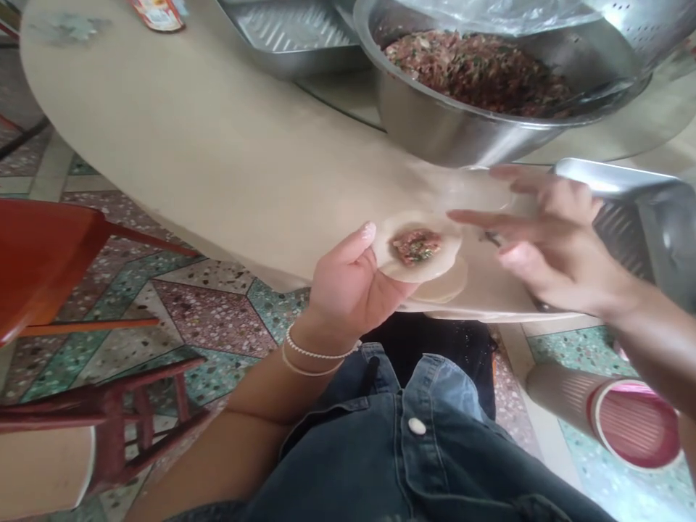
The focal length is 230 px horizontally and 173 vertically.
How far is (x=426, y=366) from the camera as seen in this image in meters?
0.34

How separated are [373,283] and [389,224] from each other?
0.216 ft

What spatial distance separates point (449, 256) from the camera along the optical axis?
18.0cm

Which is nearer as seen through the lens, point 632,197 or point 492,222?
point 492,222

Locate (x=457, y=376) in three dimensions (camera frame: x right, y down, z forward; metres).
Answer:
(0.170, 0.236, 0.334)

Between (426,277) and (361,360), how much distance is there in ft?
0.81

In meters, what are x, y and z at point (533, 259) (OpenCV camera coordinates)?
(0.103, -0.001, 0.112)

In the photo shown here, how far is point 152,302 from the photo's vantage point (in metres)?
1.04

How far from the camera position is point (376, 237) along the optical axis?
18.5cm

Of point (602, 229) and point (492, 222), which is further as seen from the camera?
point (602, 229)

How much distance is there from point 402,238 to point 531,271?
0.314ft

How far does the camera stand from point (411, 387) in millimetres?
301

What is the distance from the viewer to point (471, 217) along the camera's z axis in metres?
0.15

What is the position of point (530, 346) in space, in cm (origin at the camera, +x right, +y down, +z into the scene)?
(80.9, 50.6, 90.6)

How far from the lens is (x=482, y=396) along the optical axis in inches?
14.04

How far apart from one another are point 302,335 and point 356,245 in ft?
0.32

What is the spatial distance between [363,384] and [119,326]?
3.786 ft

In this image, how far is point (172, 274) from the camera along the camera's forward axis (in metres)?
1.07

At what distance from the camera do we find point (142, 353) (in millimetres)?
995

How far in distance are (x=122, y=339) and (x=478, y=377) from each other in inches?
48.84
